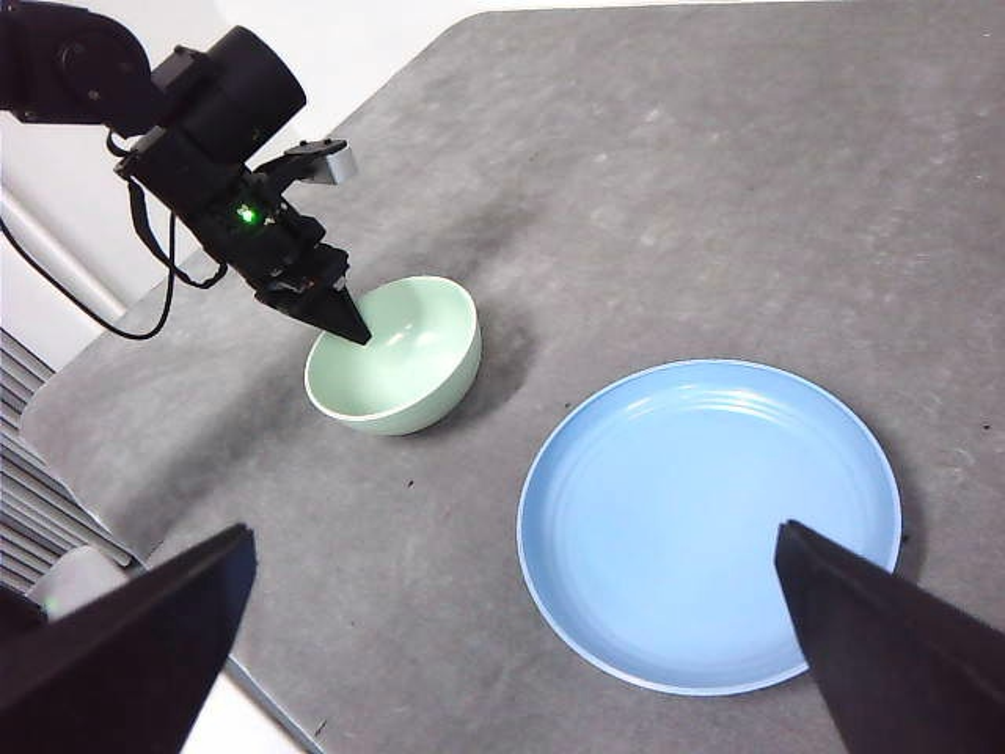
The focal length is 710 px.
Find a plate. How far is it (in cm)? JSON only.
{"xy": [710, 527], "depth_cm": 39.4}
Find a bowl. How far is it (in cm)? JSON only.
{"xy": [412, 369], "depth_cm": 56.1}
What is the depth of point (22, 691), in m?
0.073
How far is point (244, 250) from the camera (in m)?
0.461
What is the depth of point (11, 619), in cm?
49.2
